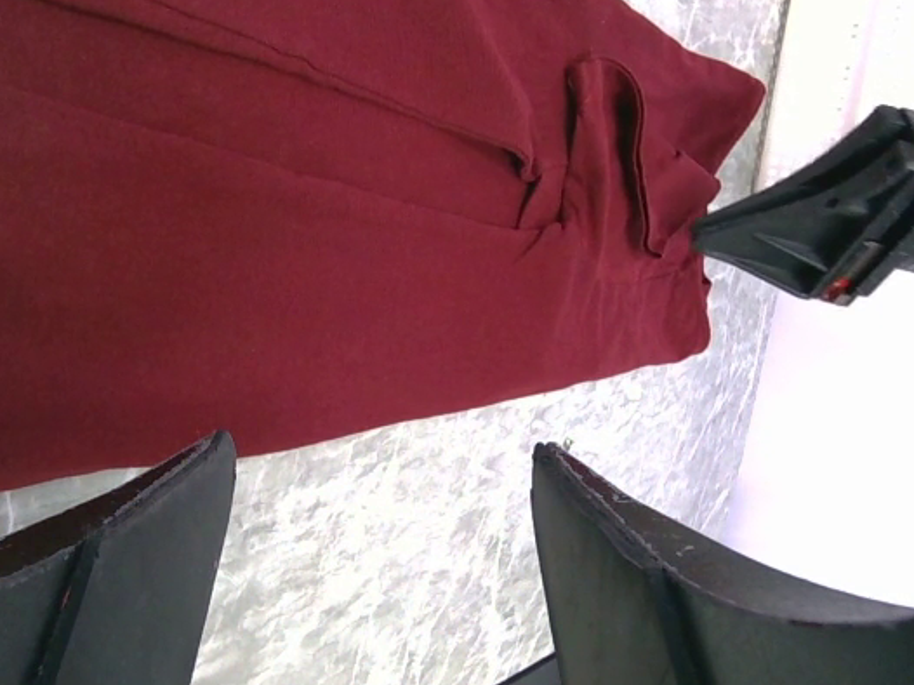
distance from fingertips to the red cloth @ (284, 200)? about 144mm
